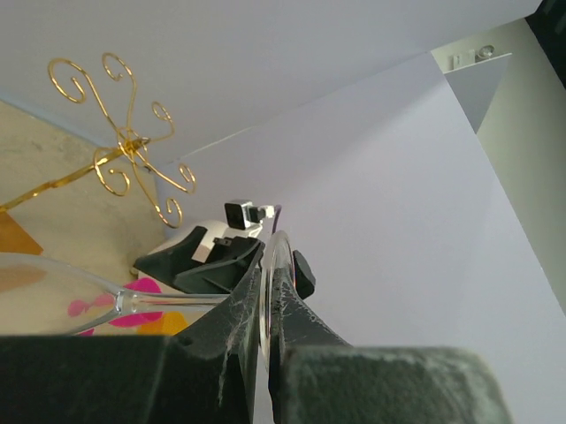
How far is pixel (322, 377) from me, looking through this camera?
1.2 inches
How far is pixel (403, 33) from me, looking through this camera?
34.3 inches
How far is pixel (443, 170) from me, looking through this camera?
34.9 inches
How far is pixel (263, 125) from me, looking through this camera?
42.1 inches
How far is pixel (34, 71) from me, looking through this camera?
25.9 inches
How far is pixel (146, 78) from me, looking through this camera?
29.9 inches
